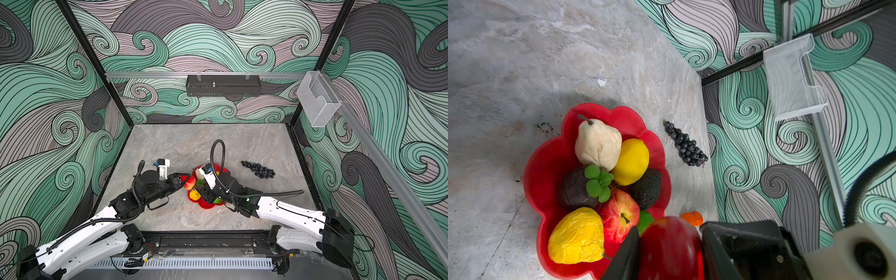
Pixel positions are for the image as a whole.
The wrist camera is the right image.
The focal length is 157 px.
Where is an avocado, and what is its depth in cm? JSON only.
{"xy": [646, 189], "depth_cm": 28.8}
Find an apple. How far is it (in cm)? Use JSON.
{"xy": [620, 213], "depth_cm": 22.5}
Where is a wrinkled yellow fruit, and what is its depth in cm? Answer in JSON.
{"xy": [576, 236], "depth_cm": 16.8}
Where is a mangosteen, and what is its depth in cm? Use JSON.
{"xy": [574, 191], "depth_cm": 19.4}
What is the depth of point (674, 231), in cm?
7.9
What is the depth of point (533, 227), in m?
0.197
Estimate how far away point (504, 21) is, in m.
0.211
